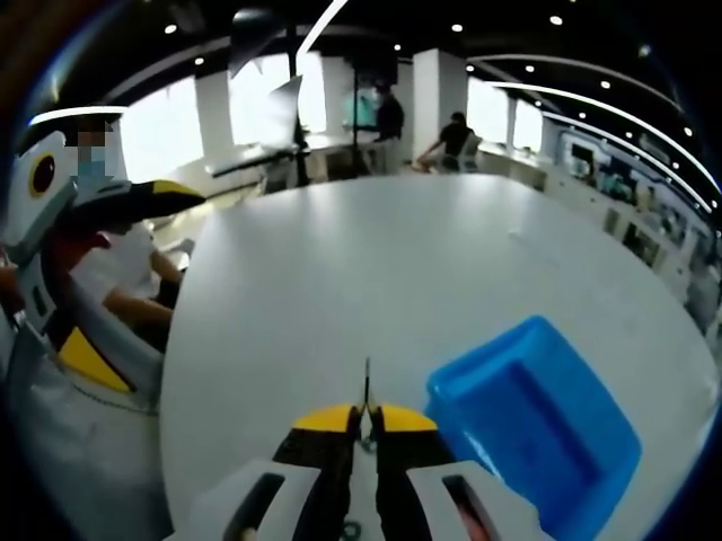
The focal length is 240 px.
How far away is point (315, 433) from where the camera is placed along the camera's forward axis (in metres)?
0.073

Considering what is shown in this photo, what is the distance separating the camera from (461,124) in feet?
6.729

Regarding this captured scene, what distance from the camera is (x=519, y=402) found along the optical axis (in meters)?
0.152

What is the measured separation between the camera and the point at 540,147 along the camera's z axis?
360.4cm

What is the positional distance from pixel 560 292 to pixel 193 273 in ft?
1.845

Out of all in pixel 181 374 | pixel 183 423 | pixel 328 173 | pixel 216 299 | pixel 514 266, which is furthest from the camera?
pixel 328 173

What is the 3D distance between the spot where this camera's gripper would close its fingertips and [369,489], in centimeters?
7.2

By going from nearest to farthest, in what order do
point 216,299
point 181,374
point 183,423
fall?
point 183,423, point 181,374, point 216,299

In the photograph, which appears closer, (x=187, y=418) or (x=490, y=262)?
(x=187, y=418)

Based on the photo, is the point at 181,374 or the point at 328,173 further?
the point at 328,173

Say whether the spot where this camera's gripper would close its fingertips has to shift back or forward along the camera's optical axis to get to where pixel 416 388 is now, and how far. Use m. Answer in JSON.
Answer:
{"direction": "forward", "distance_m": 0.053}

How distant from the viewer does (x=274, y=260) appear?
0.330 meters

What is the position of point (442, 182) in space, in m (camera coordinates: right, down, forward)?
(0.248, -0.334, 0.672)

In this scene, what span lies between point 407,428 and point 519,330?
132 mm

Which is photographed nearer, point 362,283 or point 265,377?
point 265,377

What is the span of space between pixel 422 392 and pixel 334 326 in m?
0.106

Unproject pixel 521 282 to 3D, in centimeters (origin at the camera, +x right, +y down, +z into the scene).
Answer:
(22.0, -0.8, 28.2)

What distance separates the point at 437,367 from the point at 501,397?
6.4 cm

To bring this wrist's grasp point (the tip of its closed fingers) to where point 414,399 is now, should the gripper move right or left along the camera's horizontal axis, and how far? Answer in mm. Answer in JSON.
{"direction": "right", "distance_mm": 36}

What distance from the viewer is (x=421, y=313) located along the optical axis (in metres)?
0.244

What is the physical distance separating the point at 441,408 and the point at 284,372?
133 millimetres

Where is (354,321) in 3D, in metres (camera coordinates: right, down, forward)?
(-0.009, 0.034, 0.237)

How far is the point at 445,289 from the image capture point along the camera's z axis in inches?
10.78

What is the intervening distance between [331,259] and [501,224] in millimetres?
362

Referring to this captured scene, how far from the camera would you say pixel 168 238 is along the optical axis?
2231 millimetres

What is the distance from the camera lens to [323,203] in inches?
20.07

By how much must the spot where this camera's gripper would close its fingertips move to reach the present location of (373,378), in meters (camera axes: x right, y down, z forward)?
(0.004, 0.013, 0.062)
